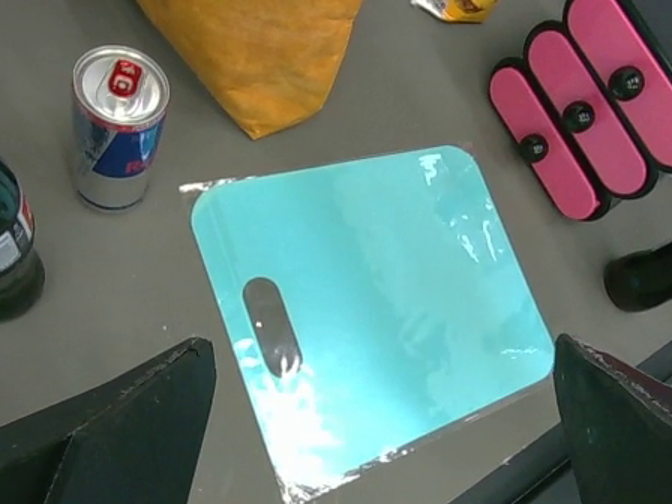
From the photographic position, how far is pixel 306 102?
0.500m

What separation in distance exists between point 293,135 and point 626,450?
18.45 inches

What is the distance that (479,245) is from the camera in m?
0.577

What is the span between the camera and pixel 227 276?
471mm

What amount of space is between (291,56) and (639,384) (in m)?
0.389

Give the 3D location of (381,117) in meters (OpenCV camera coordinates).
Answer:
(0.046, -0.132, 0.583)

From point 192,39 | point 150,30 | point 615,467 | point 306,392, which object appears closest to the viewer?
point 615,467

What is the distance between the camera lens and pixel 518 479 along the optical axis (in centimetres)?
51.8

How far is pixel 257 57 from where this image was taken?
1.440 ft

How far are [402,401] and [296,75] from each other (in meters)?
0.279

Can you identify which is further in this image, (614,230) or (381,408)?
(614,230)

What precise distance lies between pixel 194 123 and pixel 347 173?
140 mm

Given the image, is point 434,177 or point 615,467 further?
point 434,177

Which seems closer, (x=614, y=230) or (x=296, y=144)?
(x=296, y=144)

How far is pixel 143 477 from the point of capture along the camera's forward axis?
108mm

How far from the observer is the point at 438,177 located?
58.5 cm

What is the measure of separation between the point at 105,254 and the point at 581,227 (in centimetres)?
48.7

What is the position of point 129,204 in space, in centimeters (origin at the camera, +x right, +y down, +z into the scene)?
(-15.4, -3.5, 45.1)

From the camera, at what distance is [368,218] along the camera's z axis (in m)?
0.538

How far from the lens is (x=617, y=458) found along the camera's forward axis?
4.04 inches

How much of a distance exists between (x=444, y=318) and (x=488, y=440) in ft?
0.378

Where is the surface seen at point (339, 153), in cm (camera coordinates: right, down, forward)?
(0.4, -9.1, 55.0)

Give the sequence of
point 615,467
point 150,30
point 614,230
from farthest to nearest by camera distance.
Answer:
point 614,230 > point 150,30 > point 615,467
